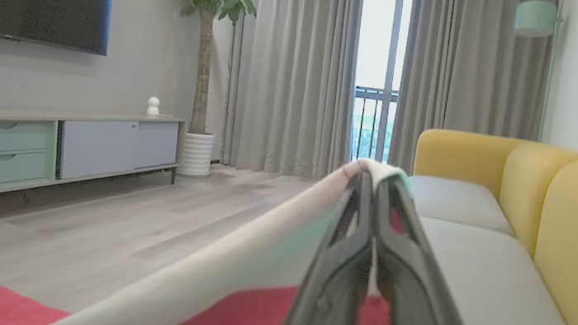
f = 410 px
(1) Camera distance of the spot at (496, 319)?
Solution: 28.6 inches
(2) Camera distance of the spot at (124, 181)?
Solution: 123.7 inches
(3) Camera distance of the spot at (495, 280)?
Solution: 35.9 inches
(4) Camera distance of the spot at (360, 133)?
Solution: 152.9 inches
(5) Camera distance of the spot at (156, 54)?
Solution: 129.8 inches
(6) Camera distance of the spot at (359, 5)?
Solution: 143.7 inches
